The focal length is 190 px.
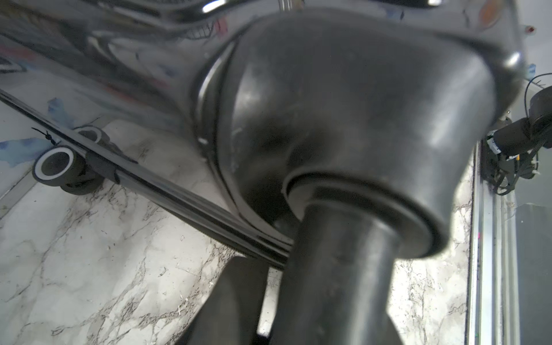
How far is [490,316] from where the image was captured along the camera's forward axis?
33.3 centimetres

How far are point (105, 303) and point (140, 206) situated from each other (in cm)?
12.2

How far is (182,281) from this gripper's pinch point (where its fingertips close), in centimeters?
24.4

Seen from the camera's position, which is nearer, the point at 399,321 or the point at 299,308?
the point at 299,308

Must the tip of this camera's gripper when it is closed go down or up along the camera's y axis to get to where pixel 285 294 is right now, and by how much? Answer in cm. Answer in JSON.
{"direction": "up", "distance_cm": 1.9}

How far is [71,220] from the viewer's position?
27.9 cm

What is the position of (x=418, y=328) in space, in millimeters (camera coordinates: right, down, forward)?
(225, 230, 308)

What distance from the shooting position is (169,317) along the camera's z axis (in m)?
0.260

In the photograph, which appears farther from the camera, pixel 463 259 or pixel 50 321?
pixel 463 259

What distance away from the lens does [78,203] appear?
0.944 feet

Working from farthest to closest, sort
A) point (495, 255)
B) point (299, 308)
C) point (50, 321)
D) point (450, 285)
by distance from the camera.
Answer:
point (495, 255) > point (450, 285) > point (50, 321) > point (299, 308)

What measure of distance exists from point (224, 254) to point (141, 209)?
14.5 cm

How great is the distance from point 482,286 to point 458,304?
66 mm

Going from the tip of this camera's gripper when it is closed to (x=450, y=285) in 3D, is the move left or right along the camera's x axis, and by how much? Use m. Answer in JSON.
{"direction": "right", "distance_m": 0.305}

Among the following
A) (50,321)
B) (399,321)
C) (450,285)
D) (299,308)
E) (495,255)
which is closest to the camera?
(299,308)

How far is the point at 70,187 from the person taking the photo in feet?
0.892

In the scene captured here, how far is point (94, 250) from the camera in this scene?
27.1 centimetres

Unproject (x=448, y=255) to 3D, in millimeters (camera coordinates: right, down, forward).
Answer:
(315, 139, 357)

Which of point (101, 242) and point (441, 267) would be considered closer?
point (101, 242)

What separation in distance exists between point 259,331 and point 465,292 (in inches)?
18.17

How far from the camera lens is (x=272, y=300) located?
75mm

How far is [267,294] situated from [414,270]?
1.061ft

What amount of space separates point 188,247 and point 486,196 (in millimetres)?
601

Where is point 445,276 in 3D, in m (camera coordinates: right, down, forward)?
(0.299, 0.169, 0.344)

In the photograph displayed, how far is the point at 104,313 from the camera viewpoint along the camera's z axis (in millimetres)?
251

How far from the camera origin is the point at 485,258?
36.7 centimetres

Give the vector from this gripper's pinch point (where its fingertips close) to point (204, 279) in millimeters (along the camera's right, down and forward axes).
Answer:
(-107, 91, 186)
